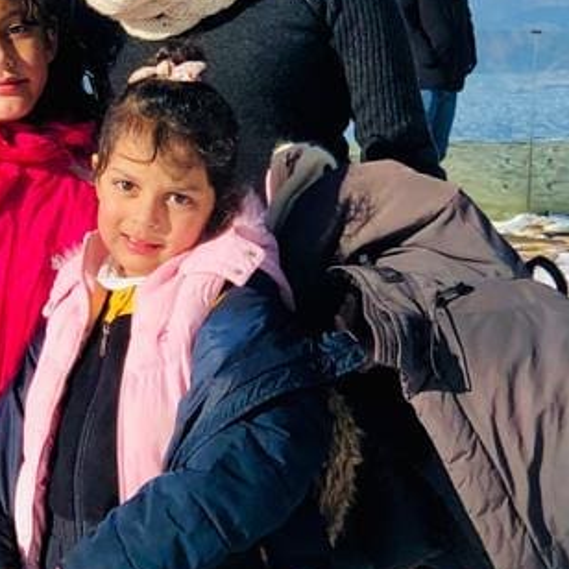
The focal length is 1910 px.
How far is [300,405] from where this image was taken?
2235mm

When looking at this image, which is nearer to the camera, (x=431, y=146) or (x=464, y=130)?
(x=431, y=146)

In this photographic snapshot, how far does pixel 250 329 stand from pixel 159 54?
519 mm

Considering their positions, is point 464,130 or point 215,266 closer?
point 215,266

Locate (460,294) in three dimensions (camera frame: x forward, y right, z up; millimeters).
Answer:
(2364, 216, -13)

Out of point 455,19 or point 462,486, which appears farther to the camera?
point 455,19

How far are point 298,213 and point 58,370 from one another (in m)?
0.39

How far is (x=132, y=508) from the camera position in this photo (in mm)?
2187

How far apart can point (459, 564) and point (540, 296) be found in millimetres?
393

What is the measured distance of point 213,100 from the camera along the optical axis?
95.3 inches

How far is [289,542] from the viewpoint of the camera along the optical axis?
89.4 inches

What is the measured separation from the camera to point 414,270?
7.91 feet

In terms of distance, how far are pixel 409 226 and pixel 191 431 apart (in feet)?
1.42

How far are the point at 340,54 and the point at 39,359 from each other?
613mm

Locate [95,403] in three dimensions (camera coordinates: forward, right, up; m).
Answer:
(2.37, -0.24, -0.15)

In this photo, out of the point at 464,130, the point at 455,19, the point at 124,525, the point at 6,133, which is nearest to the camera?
the point at 124,525

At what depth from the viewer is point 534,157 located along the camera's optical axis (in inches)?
634

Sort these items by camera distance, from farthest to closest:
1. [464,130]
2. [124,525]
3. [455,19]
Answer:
[464,130], [455,19], [124,525]

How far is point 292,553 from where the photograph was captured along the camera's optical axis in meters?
2.27

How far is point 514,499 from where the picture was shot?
231 cm

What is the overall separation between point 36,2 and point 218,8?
0.25m

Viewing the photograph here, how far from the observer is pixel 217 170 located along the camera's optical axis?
240 centimetres

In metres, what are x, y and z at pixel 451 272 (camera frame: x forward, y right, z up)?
(2.41, 0.21, 0.02)
